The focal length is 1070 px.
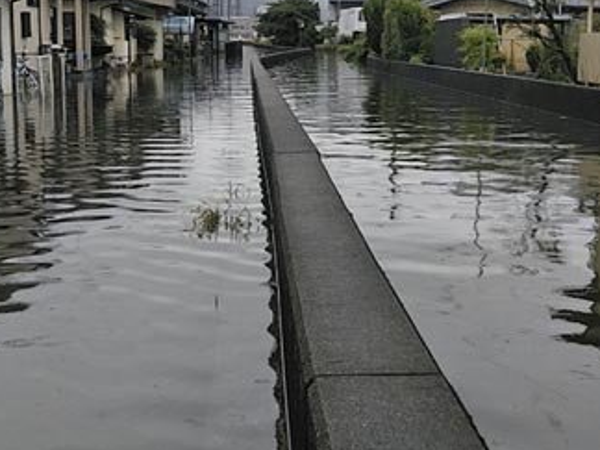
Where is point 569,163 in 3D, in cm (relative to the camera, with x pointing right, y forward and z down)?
(369, 1456, -84)

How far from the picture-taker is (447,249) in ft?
28.2

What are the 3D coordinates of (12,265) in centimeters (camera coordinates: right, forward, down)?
(-216, 810, 30)

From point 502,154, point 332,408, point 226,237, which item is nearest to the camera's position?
point 332,408

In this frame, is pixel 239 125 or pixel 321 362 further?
pixel 239 125

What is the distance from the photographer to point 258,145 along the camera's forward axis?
17.4 m

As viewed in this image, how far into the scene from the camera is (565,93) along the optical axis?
893 inches

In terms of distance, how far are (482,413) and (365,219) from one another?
520 centimetres

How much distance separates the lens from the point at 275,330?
660 centimetres

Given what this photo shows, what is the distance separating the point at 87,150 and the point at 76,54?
3014cm

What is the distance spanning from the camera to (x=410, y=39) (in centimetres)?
4755

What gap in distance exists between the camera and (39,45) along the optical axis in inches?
1502

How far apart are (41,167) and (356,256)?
8535mm

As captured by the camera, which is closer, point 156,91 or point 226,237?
point 226,237

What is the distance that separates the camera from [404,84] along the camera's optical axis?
127 ft

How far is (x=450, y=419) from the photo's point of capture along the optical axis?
12.1 ft

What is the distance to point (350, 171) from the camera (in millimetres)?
13690

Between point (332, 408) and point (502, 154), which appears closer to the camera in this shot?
point (332, 408)

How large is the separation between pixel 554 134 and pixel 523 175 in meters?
6.13

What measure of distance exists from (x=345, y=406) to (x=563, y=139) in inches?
591

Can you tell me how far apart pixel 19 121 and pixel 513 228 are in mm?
14494

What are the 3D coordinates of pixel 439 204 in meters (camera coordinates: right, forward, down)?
(1.42, 10.84, -0.21)

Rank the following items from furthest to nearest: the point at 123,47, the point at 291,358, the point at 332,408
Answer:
1. the point at 123,47
2. the point at 291,358
3. the point at 332,408
